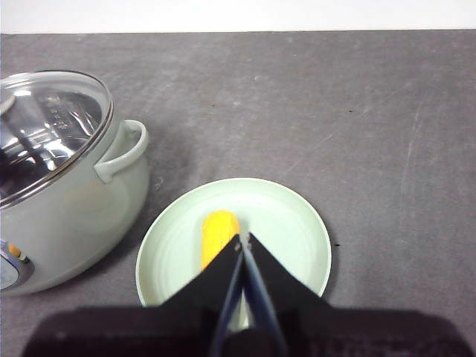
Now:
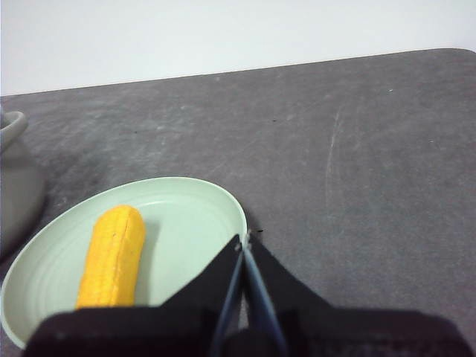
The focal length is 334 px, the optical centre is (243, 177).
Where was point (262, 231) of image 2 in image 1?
[339, 246]
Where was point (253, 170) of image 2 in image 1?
[330, 174]
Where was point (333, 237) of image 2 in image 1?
[403, 263]
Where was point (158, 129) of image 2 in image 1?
[234, 104]
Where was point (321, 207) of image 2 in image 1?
[394, 229]
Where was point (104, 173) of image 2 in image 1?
[191, 154]
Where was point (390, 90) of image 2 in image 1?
[475, 87]
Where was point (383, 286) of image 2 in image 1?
hidden
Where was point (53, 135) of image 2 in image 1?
[135, 97]
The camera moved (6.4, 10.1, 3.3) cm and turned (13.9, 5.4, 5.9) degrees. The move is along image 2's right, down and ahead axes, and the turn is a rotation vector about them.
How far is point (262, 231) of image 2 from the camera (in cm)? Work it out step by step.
Match in image 1: (339, 246)
Lens distortion: small
With the camera's turn undone = (339, 246) rotated by (-13.9, -5.4, -5.9) degrees = (323, 324)
Parallax in y = 324 - 231 = 93 px
Pixels from centre = 324 - 177 = 147 px
Depth = (focal length * move down - pixels from centre * move ahead) / parallax = (334 * 10.1 - 147 * 3.3) / 93 = (3373.4 - 485.1) / 93 = 2888.3 / 93 = 31.1 cm
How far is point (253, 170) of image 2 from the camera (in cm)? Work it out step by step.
Match in image 1: (330, 174)
Lens distortion: small
With the camera's turn undone = (330, 174) rotated by (-13.9, -5.4, -5.9) degrees = (302, 248)
Parallax in y = 248 - 170 = 78 px
Pixels from centre = 248 - 177 = 71 px
Depth = (focal length * move down - pixels from centre * move ahead) / parallax = (334 * 10.1 - 71 * 3.3) / 78 = (3373.4 - 234.3) / 78 = 3139.1 / 78 = 40.2 cm
